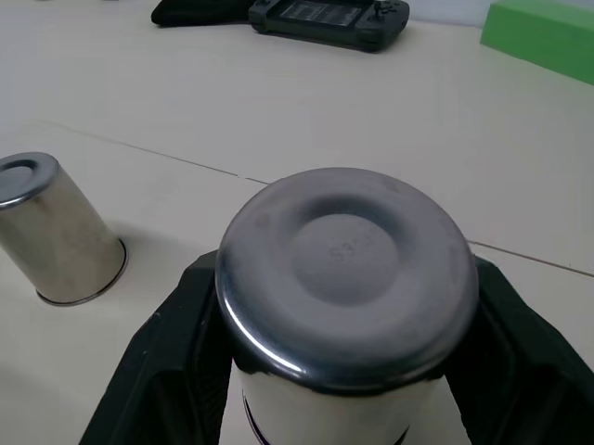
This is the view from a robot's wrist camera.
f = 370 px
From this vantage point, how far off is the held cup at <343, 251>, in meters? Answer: 0.066 m
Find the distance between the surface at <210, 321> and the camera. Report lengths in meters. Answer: 0.064 m
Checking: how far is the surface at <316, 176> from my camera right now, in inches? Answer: 3.0 in
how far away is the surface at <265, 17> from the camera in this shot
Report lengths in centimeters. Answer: 46.4 cm
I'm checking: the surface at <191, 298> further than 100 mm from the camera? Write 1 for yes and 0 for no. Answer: 0
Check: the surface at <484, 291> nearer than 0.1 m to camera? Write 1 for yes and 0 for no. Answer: 1
